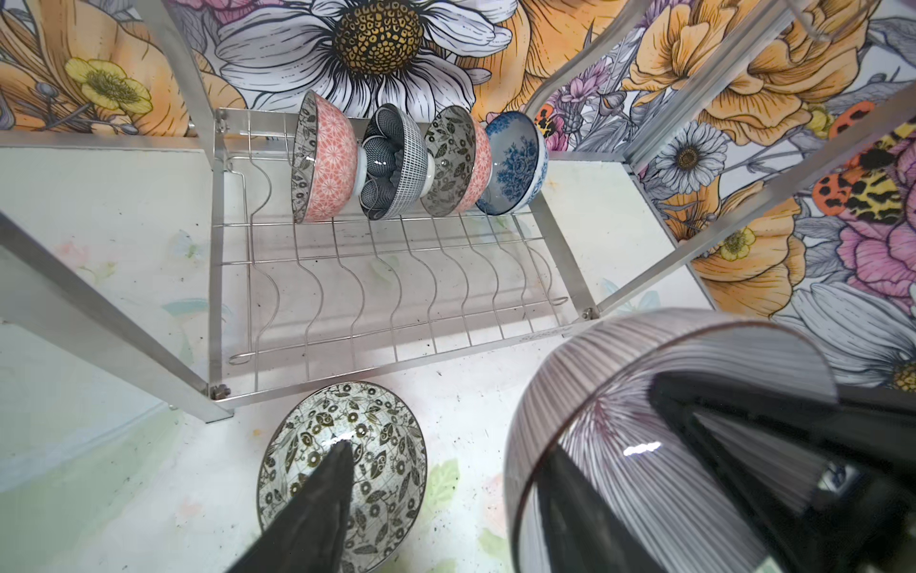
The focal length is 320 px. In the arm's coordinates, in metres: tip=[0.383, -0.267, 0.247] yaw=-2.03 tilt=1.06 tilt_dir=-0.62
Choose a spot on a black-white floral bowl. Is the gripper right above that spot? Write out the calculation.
Black-white floral bowl: pixel (387, 447)
Going straight down, the gripper lands at: (371, 485)
Error right in the picture ≈ 0.010 m
Error up in the picture ≈ 0.027 m
Picture right, in the arm's axes = (cos(yaw), sin(yaw)) = (cos(-2.03), sin(-2.03)) = (-0.443, -0.896)
Picture up, in the arm's axes = (-sin(yaw), cos(yaw)) = (0.896, -0.443)
Move = error right × picture right + error up × picture up = 0.010 × (-0.443, -0.896) + 0.027 × (0.896, -0.443) = (0.020, -0.021) m
Goal = tip + move = (0.383, -0.267) + (0.020, -0.021) = (0.403, -0.288) m
Distance to move = √(0.020² + (-0.021)²) = 0.029 m
Lined up (within 0.02 m)? 0.029 ≥ 0.02, so no
